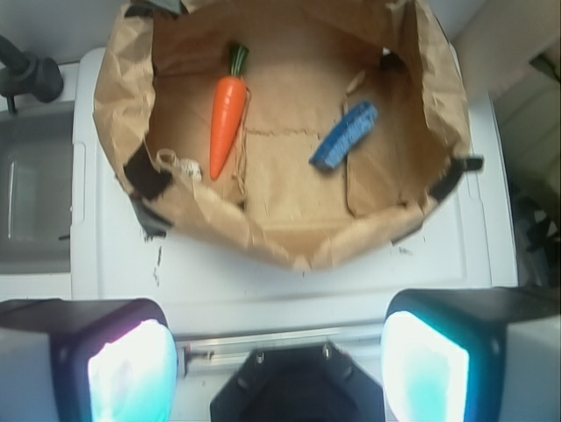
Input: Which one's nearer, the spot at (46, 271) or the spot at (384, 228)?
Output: The spot at (384, 228)
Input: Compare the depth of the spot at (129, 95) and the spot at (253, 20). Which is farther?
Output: The spot at (253, 20)
